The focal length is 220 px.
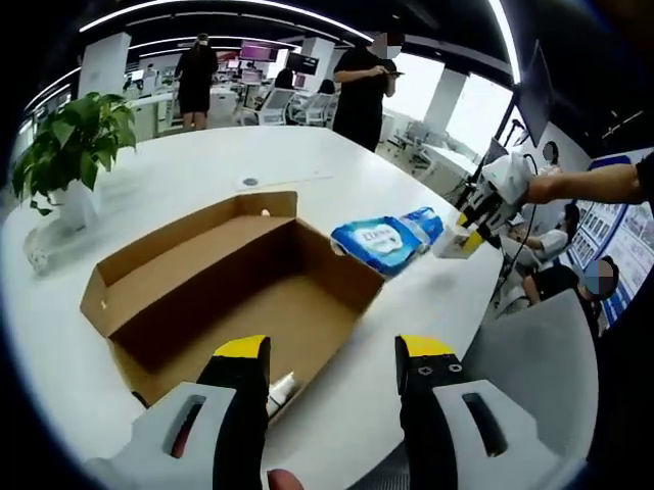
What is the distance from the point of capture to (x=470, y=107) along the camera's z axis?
3.37 m

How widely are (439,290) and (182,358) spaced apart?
0.46 metres

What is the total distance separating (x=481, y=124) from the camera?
10.924ft

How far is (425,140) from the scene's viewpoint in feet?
12.06

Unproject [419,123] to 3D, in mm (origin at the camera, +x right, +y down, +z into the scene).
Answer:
(1857, -2655, 3967)

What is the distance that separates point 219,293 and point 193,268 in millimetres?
51

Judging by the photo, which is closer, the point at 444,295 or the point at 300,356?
the point at 300,356

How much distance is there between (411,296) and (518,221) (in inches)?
31.06

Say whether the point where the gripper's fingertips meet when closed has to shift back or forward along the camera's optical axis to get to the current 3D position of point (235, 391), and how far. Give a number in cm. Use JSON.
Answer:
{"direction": "back", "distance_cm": 6.6}

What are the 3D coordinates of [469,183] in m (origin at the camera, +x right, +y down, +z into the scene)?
(0.637, -0.286, 0.854)

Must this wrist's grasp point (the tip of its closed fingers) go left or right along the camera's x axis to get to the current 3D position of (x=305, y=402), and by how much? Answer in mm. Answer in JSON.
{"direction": "left", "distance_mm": 33}

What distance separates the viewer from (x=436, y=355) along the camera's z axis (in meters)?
0.08

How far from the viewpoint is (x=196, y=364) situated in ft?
0.62

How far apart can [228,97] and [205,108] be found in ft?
1.64

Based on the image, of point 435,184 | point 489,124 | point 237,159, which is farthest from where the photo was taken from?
point 489,124

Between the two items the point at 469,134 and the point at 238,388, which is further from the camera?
the point at 469,134

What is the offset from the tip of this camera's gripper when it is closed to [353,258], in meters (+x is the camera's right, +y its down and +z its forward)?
(0.025, -0.031, 0.150)

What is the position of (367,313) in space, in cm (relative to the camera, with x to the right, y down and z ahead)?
(5.0, 11.0, 32.3)

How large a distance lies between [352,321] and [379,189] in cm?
49.5

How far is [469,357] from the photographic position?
30.1cm

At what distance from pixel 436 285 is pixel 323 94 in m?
3.23

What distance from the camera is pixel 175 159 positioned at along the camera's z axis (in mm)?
515

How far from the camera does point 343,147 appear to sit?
949 mm

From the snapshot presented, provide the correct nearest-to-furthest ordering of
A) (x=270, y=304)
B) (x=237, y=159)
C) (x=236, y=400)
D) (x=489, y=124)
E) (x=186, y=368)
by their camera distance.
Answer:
(x=236, y=400) < (x=186, y=368) < (x=270, y=304) < (x=237, y=159) < (x=489, y=124)

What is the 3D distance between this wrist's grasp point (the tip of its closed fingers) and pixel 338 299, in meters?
0.20

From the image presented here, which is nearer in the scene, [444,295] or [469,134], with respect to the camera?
[444,295]

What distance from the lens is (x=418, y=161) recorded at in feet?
12.88
